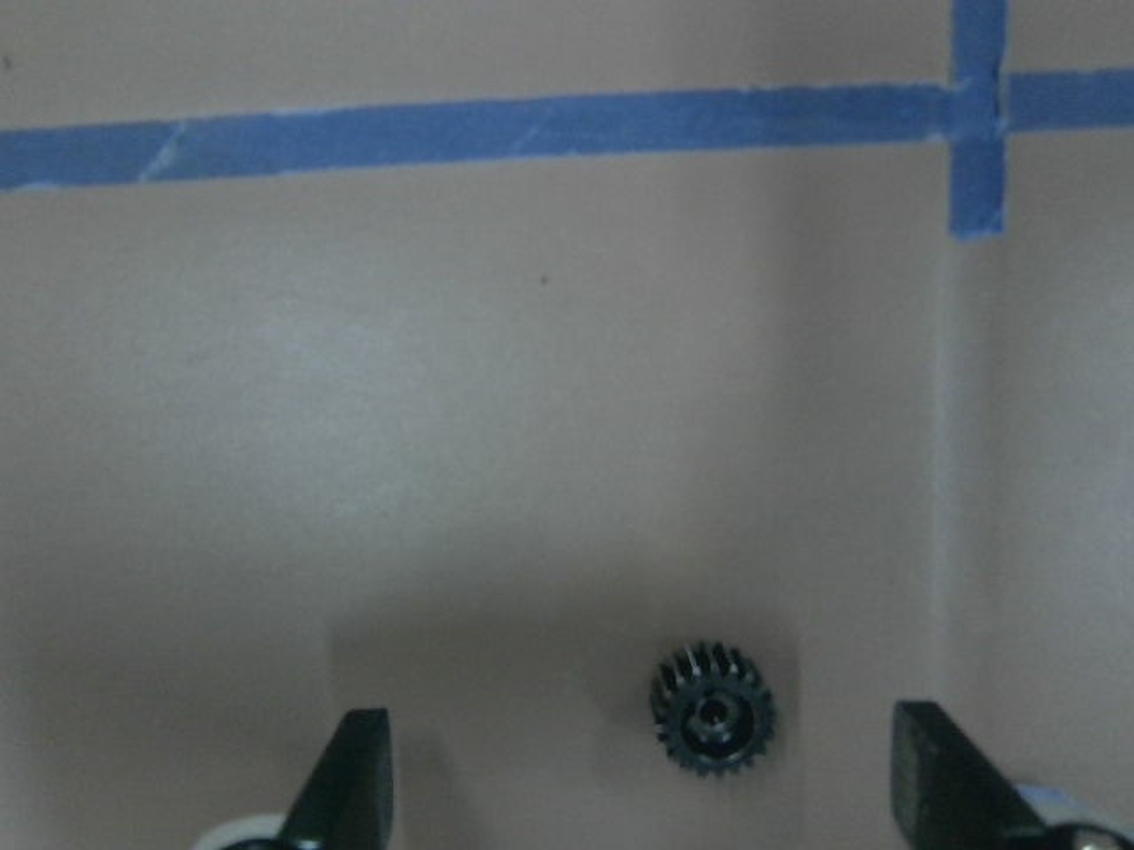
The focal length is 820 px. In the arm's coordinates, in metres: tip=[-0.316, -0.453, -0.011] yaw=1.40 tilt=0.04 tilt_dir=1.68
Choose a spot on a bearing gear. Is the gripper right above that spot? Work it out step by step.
Bearing gear: at (711, 710)
Going straight down, the gripper lands at: (635, 722)
Offset right in the picture ≈ 0.013 m
Offset up in the picture ≈ 0.005 m
Picture right, in the arm's axes = (cos(yaw), sin(yaw)) = (cos(1.40), sin(1.40)) = (0.170, 0.985)
Picture up, in the arm's axes = (-sin(yaw), cos(yaw)) = (-0.985, 0.170)
Move = offset right × picture right + offset up × picture up = 0.013 × (0.170, 0.985) + 0.005 × (-0.985, 0.170) = (-0.003, 0.014) m
Goal = tip + move = (-0.316, -0.453) + (-0.003, 0.014) = (-0.319, -0.439) m
Length of the move = √((-0.003)² + 0.014²) = 0.014 m
Lined up (within 0.02 m)? 0.014 < 0.02, so yes
